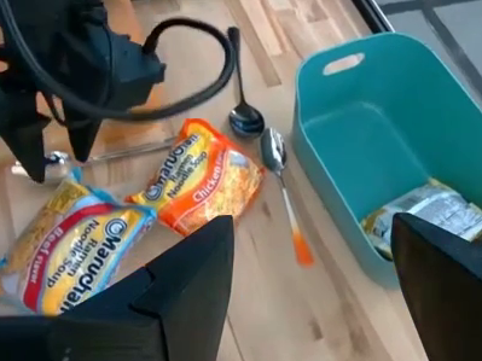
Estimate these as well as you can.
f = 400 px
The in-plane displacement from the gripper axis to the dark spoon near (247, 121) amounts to 2.3 inches to the left and 2.5 inches down.
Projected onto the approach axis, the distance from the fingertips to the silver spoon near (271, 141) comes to 14.4 inches.
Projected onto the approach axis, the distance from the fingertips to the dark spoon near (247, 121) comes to 15.3 inches.
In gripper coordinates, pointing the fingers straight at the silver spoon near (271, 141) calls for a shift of 1.1 inches to the left and 3.3 inches down.
